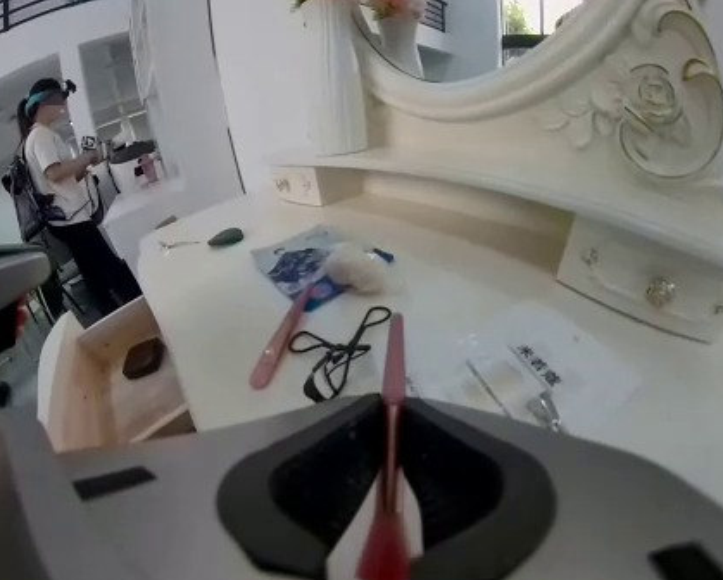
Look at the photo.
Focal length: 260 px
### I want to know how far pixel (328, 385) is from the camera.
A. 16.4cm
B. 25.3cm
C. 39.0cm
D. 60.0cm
A

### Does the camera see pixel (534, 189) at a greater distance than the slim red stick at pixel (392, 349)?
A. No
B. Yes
B

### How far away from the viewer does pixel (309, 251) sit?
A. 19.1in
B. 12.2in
B

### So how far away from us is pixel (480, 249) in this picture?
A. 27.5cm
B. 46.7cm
A

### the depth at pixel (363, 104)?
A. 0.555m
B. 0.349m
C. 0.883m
B

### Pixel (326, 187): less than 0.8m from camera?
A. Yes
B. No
A

